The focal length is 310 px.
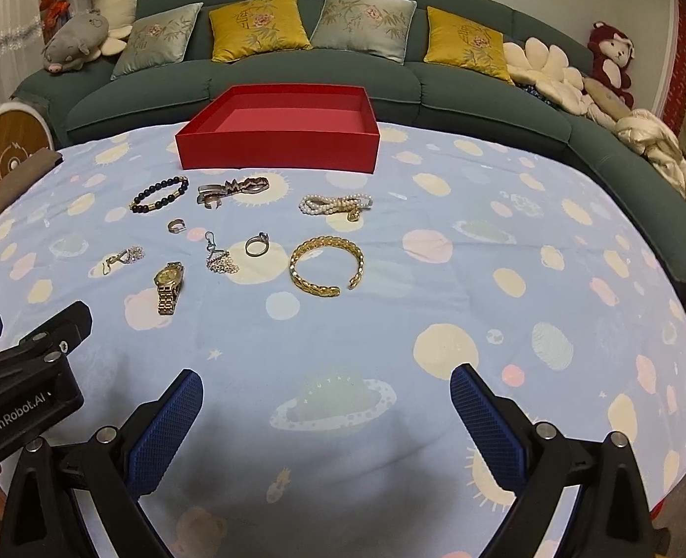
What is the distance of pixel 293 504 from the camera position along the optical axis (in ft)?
0.413

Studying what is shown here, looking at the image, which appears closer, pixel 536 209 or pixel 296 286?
pixel 296 286

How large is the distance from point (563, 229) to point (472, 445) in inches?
12.18

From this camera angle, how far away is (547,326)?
8.51 inches

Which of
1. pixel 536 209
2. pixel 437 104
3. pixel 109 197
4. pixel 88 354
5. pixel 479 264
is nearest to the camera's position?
pixel 88 354

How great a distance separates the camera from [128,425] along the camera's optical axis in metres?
0.063

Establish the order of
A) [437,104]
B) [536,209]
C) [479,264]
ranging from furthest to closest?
[437,104], [536,209], [479,264]

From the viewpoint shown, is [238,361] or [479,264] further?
[479,264]

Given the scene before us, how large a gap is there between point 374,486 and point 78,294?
27.5 centimetres

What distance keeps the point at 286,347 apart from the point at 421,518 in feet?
0.443

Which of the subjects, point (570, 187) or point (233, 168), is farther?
point (570, 187)

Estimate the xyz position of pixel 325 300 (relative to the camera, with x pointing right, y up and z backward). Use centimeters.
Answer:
(-1.3, -1.5, -21.7)

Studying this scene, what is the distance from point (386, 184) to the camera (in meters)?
0.327

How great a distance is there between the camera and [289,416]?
160mm

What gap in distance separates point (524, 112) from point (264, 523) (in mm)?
1283

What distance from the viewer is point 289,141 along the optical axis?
0.307m

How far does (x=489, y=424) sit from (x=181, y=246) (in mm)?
259

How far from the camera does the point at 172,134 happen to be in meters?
0.403

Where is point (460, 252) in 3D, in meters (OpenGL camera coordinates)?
(0.108, 0.024, -0.264)

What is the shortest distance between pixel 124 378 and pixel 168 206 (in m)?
0.194

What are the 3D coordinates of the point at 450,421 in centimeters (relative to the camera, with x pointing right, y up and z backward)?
(6.7, -8.7, -16.4)

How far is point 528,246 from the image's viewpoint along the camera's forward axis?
0.283 meters

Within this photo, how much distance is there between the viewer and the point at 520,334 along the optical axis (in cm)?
20.9
